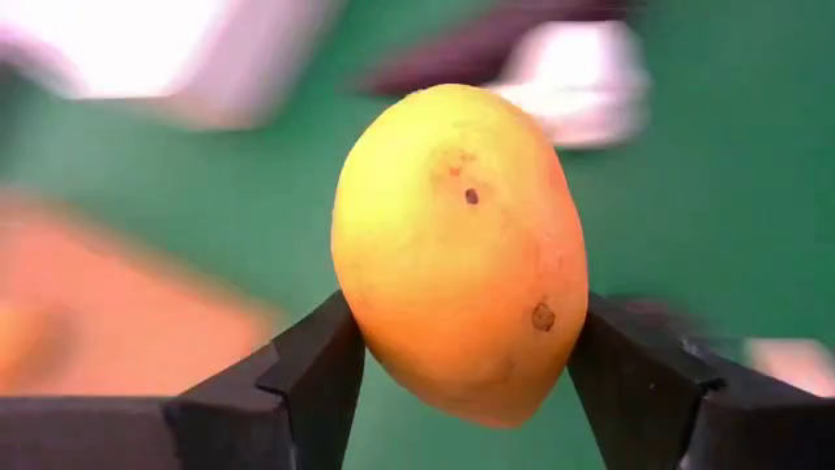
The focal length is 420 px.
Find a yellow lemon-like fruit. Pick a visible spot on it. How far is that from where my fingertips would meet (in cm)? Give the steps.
Where the fingertips would meet: pixel (460, 313), depth ≈ 11.0 cm
Yellow lemon-like fruit: pixel (459, 248), depth ≈ 8.0 cm
Forward = object depth - fingertip depth = 8.0 - 11.0 = -3.0 cm
Right of the fingertips ≈ -0.3 cm
Down from the fingertips ≈ -1.7 cm
Distance = sqrt(forward^2 + right^2 + down^2) = sqrt((-3.0)^2 + (-0.3)^2 + (-1.7)^2) = 3.5 cm
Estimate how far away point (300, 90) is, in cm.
29.1
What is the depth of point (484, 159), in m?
0.080
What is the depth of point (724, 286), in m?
0.227
